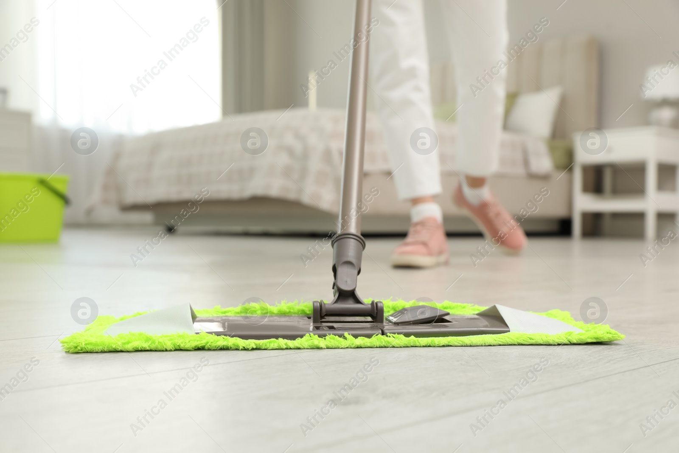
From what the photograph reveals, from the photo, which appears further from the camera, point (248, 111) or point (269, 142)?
point (248, 111)

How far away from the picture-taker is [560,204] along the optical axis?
3.51 meters

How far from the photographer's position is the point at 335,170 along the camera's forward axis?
242 centimetres

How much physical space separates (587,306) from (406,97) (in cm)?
71

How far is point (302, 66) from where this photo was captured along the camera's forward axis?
18.2ft

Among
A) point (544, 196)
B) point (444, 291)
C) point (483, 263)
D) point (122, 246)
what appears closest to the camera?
point (444, 291)

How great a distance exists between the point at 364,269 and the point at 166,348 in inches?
31.4

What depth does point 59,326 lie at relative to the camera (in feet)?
1.91

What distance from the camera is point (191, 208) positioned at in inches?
126

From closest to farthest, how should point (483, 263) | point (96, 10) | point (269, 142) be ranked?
1. point (483, 263)
2. point (269, 142)
3. point (96, 10)

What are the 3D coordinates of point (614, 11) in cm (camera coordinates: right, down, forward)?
(161, -126, 365)

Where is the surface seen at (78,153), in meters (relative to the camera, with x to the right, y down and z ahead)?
(-1.86, -0.52, 4.43)

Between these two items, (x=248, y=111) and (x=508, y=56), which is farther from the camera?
(x=248, y=111)

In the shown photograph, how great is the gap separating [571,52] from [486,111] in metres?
2.60

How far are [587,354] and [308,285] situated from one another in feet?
1.78

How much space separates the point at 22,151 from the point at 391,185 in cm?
216

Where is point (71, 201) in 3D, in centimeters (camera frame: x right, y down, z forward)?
(-192, -18, 446)

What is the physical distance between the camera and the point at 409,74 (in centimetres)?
132

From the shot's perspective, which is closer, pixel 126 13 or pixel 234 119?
pixel 234 119

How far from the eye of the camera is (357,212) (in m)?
0.64

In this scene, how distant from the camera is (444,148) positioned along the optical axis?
2.86 meters

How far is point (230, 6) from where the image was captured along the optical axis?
207 inches

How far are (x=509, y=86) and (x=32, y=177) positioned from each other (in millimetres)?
2969
